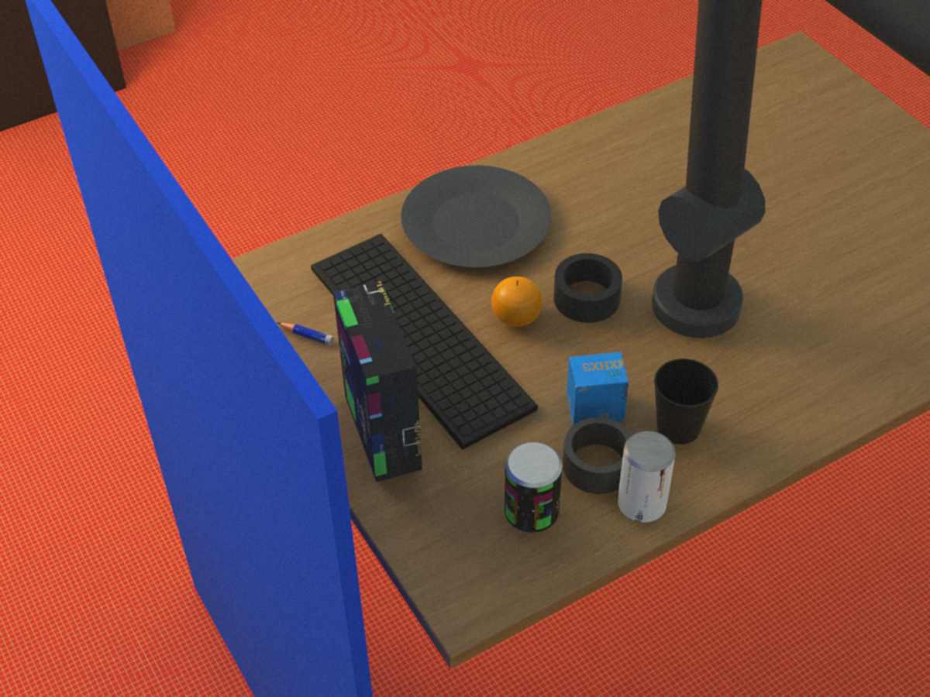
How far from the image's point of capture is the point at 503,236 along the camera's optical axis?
2.229m

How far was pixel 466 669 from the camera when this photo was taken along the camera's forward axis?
263.2cm

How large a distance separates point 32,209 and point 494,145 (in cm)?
119.9

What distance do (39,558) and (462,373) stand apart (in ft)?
4.042

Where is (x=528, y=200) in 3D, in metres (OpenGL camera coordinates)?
(0.105, 0.244, -2.274)

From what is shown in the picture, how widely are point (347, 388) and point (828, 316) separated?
74.4 cm

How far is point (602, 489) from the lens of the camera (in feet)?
6.182

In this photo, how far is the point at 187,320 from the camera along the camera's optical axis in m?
1.636

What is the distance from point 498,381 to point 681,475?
29.7 cm

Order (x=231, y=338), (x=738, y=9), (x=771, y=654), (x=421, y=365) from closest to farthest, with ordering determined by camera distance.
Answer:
(x=231, y=338), (x=738, y=9), (x=421, y=365), (x=771, y=654)

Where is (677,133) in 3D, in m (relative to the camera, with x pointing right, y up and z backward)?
(0.370, 0.374, -2.404)

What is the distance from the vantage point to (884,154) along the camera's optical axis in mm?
2361

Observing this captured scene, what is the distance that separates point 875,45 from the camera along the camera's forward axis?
3943mm

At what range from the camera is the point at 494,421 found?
77.18 inches

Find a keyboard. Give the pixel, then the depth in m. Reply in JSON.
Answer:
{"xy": [434, 344], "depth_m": 2.059}

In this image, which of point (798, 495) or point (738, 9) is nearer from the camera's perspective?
point (738, 9)

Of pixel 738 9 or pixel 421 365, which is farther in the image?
pixel 421 365

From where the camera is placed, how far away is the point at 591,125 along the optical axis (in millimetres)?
2422
